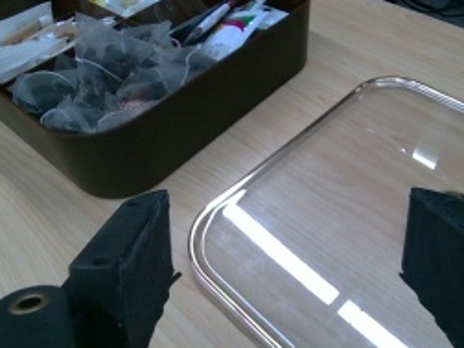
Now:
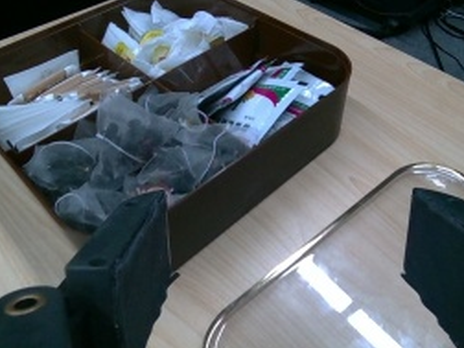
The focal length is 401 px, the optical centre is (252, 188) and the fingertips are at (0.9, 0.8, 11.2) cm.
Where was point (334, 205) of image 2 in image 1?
[304, 118]
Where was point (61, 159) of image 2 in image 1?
[43, 85]
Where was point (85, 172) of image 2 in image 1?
[67, 97]
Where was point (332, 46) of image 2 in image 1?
out of view
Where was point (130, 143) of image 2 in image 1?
[108, 63]
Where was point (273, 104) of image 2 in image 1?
[241, 29]
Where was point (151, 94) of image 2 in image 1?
[124, 30]
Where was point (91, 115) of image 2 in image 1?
[68, 50]
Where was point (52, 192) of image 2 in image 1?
[37, 114]
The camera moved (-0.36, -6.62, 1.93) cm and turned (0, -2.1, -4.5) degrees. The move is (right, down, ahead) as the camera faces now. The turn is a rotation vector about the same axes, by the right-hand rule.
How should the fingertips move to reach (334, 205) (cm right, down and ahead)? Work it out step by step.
Same point in image 1: (304, 118)
Lens distortion: small
Corrected for the turn = (304, 118) rotated by (0, 2.1, 4.5) degrees = (324, 123)
Shift in y = 123 - 205 = -82 px
Pixels from centre = 123 - 188 = -65 px
Depth = (focal length · move down - pixels from centre · move ahead) / shift = (401 · (-6.62) - (-65) · 1.93) / (-82) = (-2654.62 - (-125.45)) / (-82) = -2529.17 / (-82) = 30.8 cm
Right of the camera = (x - centre x) · depth / focal length = (334 - 252) · 30.8 / 401 = 6.3 cm
Down from the camera = (y - centre y) · depth / focal length = (205 - 188) · 30.8 / 401 = 1.3 cm
Offset = (right, down, depth) - fingertips = (6.3, 1.3, 30.8) - (0.9, 0.8, 11.2) = (5.4, 0.5, 19.6) cm
Between the fingers? no
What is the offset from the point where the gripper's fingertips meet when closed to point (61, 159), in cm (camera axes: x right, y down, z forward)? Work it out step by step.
Same point in image 1: (43, 85)
Lens distortion: small
Corrected for the turn = (43, 85) rotated by (0, 2.1, 4.5) degrees = (70, 72)
Shift in y = 72 - 159 = -87 px
Pixels from centre = 72 - 188 = -116 px
Depth = (focal length · move down - pixels from centre · move ahead) / shift = (401 · (-6.62) - (-116) · 1.93) / (-87) = (-2654.62 - (-223.88)) / (-87) = -2430.74 / (-87) = 27.9 cm
Right of the camera = (x - centre x) · depth / focal length = (61 - 252) · 27.9 / 401 = -13.3 cm
Down from the camera = (y - centre y) · depth / focal length = (159 - 188) · 27.9 / 401 = -2.0 cm
Offset = (right, down, depth) - fingertips = (-13.3, -2.0, 27.9) - (0.9, 0.8, 11.2) = (-14.2, -2.8, 16.7) cm
Between the fingers? no
